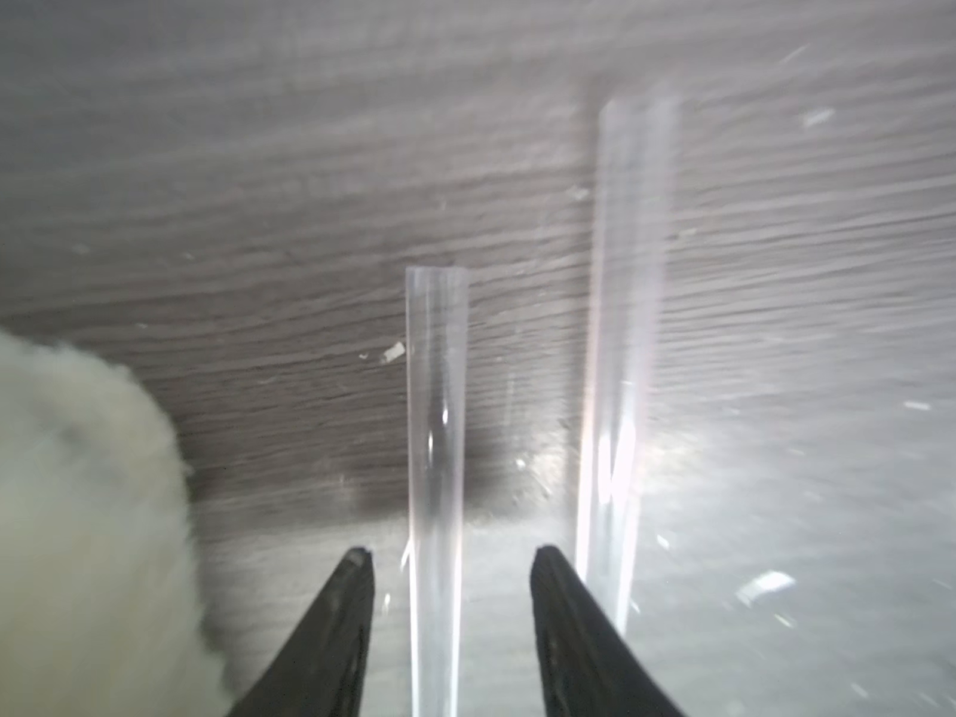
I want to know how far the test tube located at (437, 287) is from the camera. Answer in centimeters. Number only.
10.6
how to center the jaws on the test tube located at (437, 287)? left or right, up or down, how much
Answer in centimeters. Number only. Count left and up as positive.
0.1, 5.3
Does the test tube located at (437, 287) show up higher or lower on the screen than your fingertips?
higher
